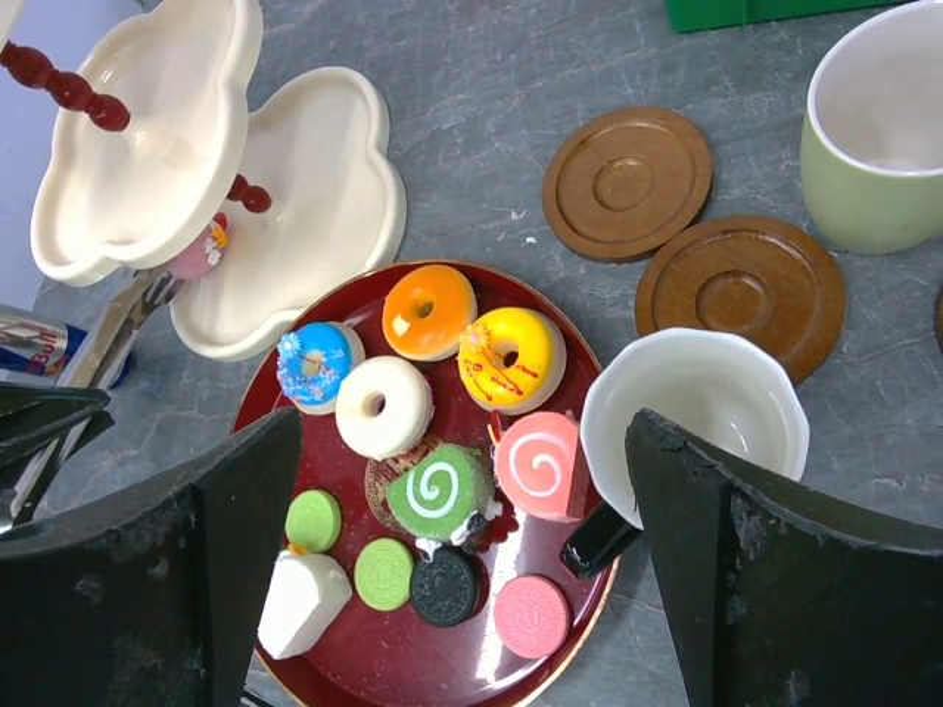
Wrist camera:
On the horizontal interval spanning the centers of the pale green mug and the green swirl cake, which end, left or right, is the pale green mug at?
Right.
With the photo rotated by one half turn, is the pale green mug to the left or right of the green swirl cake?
Left.
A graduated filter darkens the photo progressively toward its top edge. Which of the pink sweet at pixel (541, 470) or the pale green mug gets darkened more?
The pale green mug.
